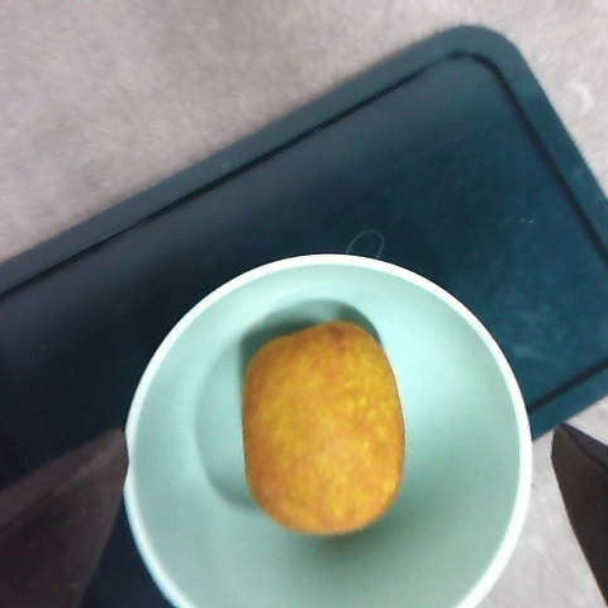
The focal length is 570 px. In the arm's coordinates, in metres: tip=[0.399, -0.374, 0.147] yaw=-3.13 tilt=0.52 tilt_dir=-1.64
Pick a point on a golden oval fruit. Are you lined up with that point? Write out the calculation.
Golden oval fruit: at (322, 424)
Going straight down, the gripper lands at: (337, 427)
Error right in the image ≈ -0.005 m
Error up in the image ≈ 0.001 m
Image right, in the arm's axes = (cos(yaw), sin(yaw)) = (cos(-3.13), sin(-3.13)) = (-1.000, -0.012)
Image up, in the arm's axes = (-sin(yaw), cos(yaw)) = (0.012, -1.000)
Move = error right · image right + error up · image up = -0.005 · (-1.000, -0.012) + 0.001 · (0.012, -1.000) = (0.005, -0.001) m
New position = tip + move = (0.399, -0.374) + (0.005, -0.001) = (0.404, -0.375) m
Distance to move = √(0.005² + (-0.001)²) = 0.005 m
Lined up (within 0.02 m)? 0.005 < 0.02, so yes
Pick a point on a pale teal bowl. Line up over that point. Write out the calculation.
Pale teal bowl: at (475, 417)
Going straight down, the gripper lands at: (337, 427)
Error right in the image ≈ 0.046 m
Error up in the image ≈ 0.002 m
Image right, in the arm's axes = (cos(yaw), sin(yaw)) = (cos(-3.13), sin(-3.13)) = (-1.000, -0.012)
Image up, in the arm's axes = (-sin(yaw), cos(yaw)) = (0.012, -1.000)
Move = error right · image right + error up · image up = 0.046 · (-1.000, -0.012) + 0.002 · (0.012, -1.000) = (-0.046, -0.003) m
New position = tip + move = (0.399, -0.374) + (-0.046, -0.003) = (0.353, -0.377) m
Distance to move = √((-0.046)² + (-0.003)²) = 0.046 m
Lined up already (within 0.02 m)? 0.046 ≥ 0.02, so no
